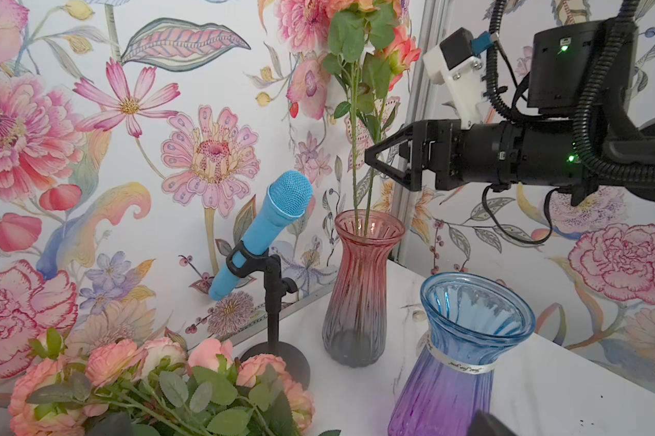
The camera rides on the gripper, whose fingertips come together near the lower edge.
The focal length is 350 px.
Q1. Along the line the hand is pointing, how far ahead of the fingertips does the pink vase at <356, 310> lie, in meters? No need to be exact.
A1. Roughly 0.35 m ahead of the tips.

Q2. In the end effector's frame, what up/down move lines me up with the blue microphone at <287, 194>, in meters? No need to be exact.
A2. Shift 0.04 m down.

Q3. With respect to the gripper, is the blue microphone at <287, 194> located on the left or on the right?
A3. Going by the photo, left.

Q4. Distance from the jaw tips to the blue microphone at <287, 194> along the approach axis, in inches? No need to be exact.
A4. Something like 11 in.

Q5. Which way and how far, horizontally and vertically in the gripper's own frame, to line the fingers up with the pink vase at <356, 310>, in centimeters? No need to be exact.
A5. Shift 8 cm right and 23 cm down.

